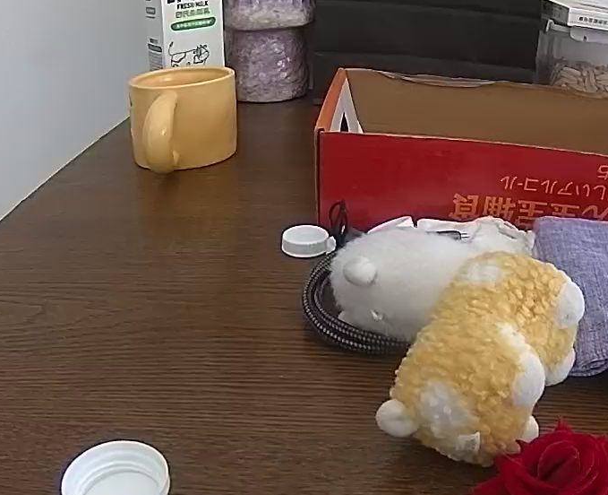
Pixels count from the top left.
I'm trying to figure out how much farther back the spot at [259, 156] is than the spot at [534, 471]. Any idea? Report lengths in cm. Digits only. 39.4
Work out how far the spot at [141, 116] is from the spot at [534, 471]. Report lengths in cm. Digits only. 44.9
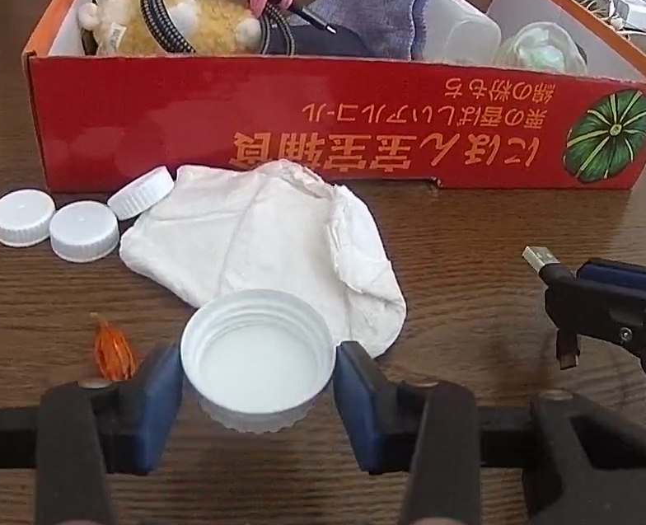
I'm trying to figure out how much farther back the spot at [381, 114] is than the spot at [353, 338]. Any idea? Report lengths in cm. Digits only. 4.7
Work out how far the spot at [547, 475] is from the spot at [381, 114]. Report lengths in cm. Digits only. 20.7
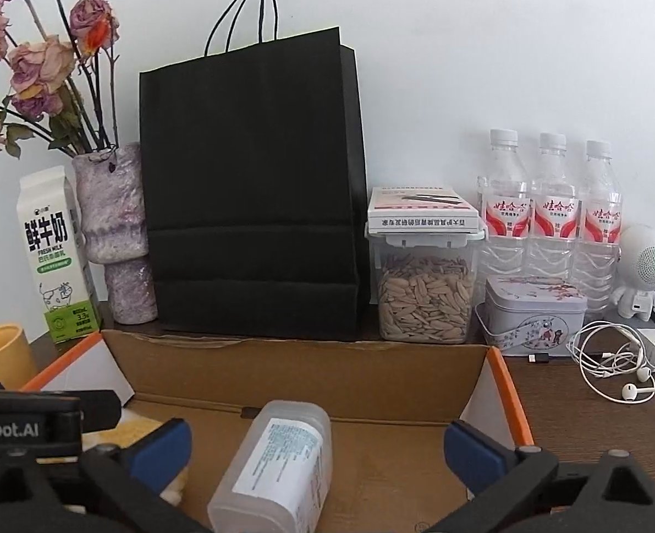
Work out how far the spot at [329, 115] is from the spot at [131, 76]. Report lengths in cm. Digits only. 35.5
